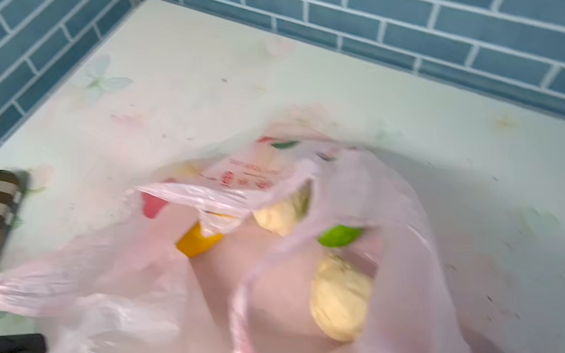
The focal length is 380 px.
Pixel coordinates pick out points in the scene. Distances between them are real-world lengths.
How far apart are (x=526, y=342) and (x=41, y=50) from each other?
2.632 ft

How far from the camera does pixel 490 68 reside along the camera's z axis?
24.39 inches

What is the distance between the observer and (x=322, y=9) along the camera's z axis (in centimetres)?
66.1

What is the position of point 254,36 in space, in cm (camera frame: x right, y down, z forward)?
(-5.7, -23.5, 70.2)

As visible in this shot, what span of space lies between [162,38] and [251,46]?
0.574 ft

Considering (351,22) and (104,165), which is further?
(351,22)

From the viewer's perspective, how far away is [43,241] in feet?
1.540

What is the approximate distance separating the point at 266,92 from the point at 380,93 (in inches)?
6.70

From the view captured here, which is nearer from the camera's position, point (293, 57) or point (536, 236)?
point (536, 236)

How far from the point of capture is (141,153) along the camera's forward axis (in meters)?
0.557

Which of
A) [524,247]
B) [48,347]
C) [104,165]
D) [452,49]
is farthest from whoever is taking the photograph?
[452,49]

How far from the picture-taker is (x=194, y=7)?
0.764 m

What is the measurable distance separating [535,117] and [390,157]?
195 mm

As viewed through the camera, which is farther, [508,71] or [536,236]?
[508,71]

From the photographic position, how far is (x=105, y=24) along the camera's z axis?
29.57 inches

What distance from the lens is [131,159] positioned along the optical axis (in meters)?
0.549

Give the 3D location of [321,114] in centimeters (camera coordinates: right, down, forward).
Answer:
(5.2, -8.5, 59.7)

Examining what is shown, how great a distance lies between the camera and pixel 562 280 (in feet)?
1.493

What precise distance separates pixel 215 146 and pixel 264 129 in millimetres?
78

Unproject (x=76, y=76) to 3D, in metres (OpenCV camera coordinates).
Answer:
(-0.382, -0.174, 0.647)

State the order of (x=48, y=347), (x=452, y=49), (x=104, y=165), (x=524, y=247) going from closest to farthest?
(x=48, y=347) < (x=524, y=247) < (x=104, y=165) < (x=452, y=49)

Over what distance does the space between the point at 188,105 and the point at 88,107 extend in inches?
7.15

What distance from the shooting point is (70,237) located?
1.557 feet
